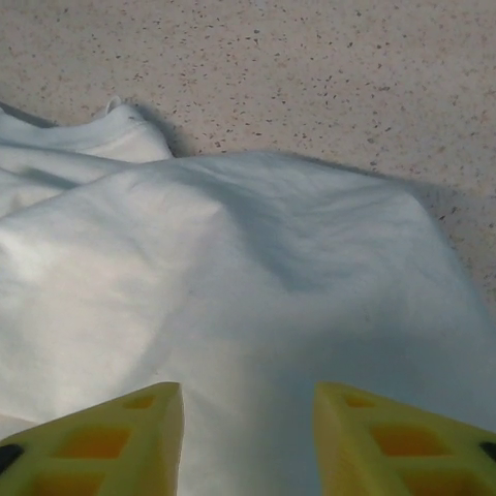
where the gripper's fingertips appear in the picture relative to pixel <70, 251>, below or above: Below
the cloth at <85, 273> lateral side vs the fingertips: Left
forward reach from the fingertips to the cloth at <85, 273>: 9.2cm
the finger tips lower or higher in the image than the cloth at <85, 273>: Lower
